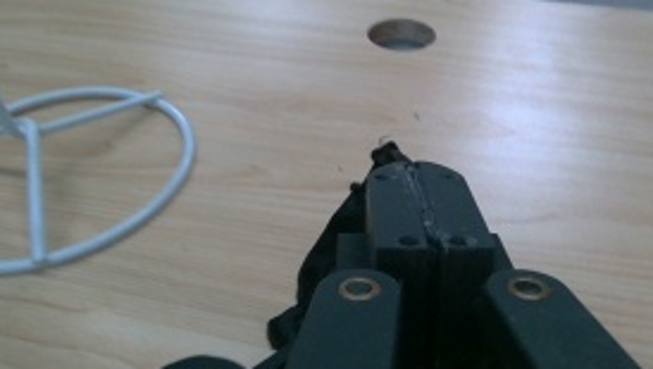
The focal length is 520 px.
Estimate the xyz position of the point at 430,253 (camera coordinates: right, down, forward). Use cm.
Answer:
(1.6, 1.1, 8.1)

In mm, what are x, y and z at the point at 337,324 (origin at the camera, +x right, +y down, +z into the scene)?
(1, 17, 64)

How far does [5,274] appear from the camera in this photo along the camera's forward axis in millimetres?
228

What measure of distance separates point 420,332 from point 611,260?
0.173 metres

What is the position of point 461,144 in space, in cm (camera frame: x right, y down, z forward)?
(7.3, -2.2, 27.7)

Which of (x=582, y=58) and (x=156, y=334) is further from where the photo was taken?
(x=582, y=58)

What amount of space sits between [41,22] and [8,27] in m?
0.023

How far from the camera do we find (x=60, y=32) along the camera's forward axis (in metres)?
0.389

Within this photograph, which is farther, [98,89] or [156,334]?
[98,89]

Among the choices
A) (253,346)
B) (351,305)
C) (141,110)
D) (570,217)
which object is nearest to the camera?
(351,305)

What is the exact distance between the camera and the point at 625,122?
0.934 ft

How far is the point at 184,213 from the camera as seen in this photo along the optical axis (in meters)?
0.250

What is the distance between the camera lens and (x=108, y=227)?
245 millimetres

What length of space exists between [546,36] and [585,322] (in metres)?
0.347

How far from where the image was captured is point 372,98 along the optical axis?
31.2 cm

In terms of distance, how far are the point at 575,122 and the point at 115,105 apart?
25.7cm

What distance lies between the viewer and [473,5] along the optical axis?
400mm

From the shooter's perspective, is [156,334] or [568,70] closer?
[156,334]

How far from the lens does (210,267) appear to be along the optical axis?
0.226 meters

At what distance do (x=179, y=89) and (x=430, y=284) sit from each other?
10.97 inches

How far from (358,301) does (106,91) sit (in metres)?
0.294

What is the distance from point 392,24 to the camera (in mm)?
380

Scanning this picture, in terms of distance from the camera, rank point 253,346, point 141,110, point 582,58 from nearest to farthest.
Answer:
point 253,346, point 141,110, point 582,58
